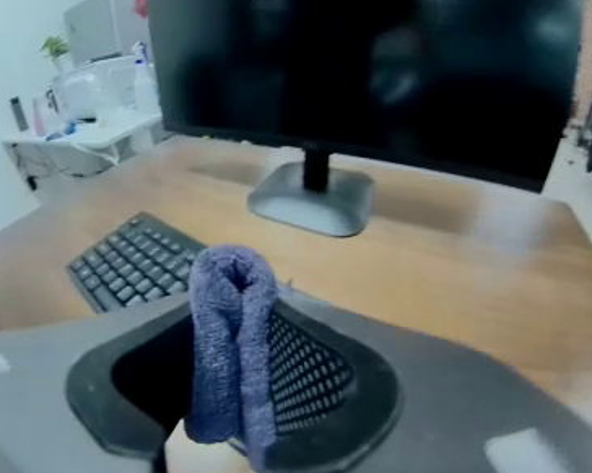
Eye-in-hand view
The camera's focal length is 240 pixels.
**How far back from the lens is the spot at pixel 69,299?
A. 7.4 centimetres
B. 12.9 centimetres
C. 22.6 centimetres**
C. 22.6 centimetres

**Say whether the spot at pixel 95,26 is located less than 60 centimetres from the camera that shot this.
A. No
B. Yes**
A. No

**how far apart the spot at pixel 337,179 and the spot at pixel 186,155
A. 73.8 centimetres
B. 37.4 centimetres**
B. 37.4 centimetres

